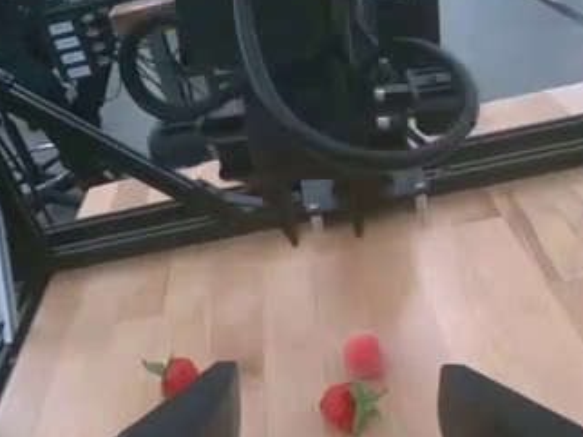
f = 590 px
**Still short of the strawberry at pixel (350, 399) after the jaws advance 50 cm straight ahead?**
no

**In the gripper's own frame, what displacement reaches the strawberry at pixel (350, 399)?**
right by 2.7 cm, down by 14.3 cm, forward by 25.1 cm

